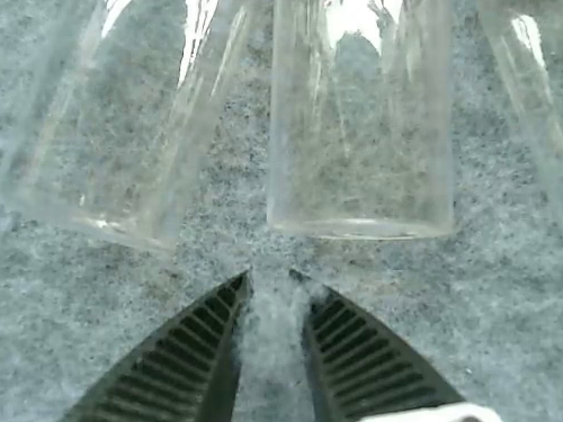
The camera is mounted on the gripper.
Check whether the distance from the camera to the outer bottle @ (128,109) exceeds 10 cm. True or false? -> True.
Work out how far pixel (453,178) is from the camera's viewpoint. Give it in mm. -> It's roughly 134 mm from the lens.
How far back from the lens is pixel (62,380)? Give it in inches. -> Maybe 5 in.
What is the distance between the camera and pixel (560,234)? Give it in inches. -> About 5 in.
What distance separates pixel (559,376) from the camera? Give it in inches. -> Close to 5 in.
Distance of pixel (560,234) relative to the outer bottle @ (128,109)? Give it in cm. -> Estimated: 12 cm.
